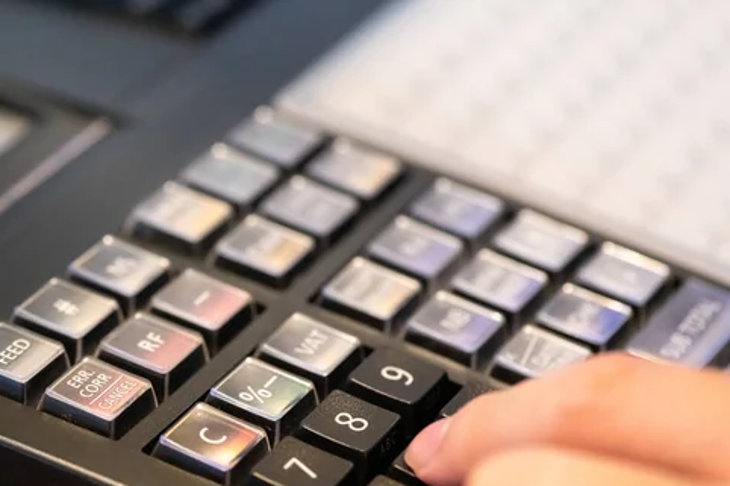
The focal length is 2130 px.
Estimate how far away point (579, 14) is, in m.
0.469
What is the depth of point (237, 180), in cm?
40.8
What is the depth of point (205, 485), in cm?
34.4
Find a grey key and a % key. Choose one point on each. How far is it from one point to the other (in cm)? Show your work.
Grey key: at (11, 362), depth ≈ 36.3 cm
% key: at (265, 397), depth ≈ 35.6 cm
Gap in the image plane ≈ 4.4 cm
Depth gap = 36.3 − 35.6 = 0.7 cm
Distance = √(gap in the image plane² + depth gap²) = √(4.4² + 0.7²) = 4.5 cm
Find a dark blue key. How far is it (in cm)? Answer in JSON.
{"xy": [624, 276], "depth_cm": 38.9}
